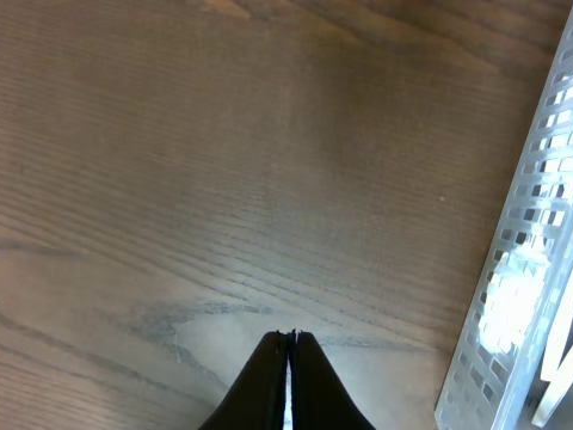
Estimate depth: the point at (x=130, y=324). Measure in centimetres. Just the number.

27.0

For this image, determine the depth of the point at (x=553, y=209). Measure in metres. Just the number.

0.184

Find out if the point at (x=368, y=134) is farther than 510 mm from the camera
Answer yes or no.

No

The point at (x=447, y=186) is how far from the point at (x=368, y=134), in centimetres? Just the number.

6.1

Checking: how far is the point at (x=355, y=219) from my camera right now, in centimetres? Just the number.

25.4

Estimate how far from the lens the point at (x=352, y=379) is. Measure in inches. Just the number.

10.4

